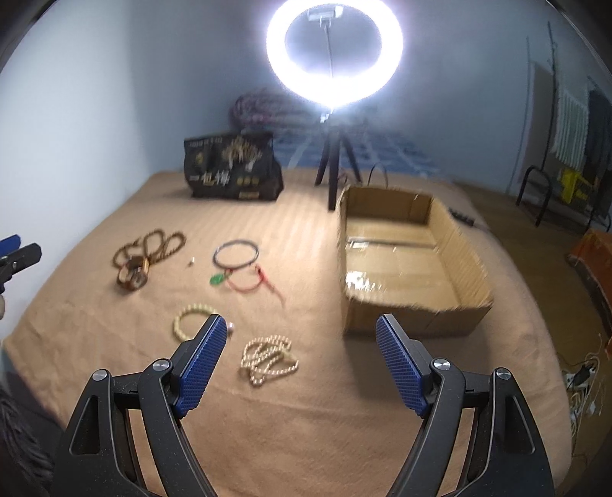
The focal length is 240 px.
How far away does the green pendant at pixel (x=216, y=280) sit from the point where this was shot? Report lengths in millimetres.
307

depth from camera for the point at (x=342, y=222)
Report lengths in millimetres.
343

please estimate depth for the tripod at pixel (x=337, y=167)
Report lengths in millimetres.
440

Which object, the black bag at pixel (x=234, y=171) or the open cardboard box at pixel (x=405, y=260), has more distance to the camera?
black bag

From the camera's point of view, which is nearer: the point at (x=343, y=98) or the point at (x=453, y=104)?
point at (x=343, y=98)

